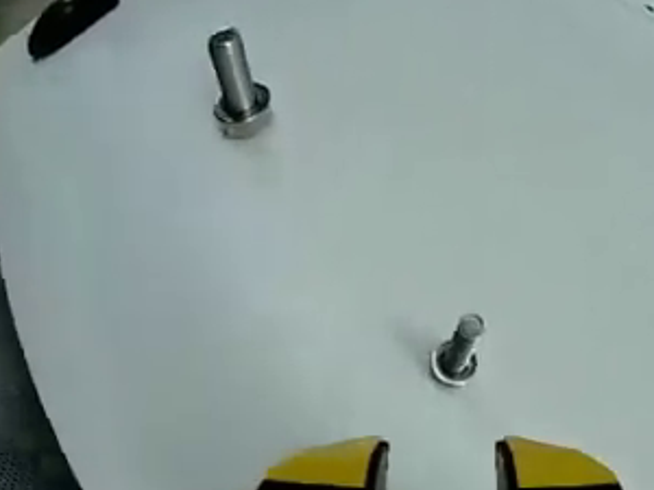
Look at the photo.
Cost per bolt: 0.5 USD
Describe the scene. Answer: Two silver metal bolts stand on their heads, apart from each other, on a smooth white surface with a curved edge. Two yellow and black gripper fingers reach in from the bottom, and part of a dark object shows at the top left.
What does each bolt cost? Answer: 0.5 USD
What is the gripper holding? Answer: The gripper isn't holding anything.
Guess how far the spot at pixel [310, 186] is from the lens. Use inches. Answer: 10.2
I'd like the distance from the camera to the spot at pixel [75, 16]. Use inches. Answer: 15.3
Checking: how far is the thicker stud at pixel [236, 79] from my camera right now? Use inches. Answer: 9.9
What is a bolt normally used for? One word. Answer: Fastening
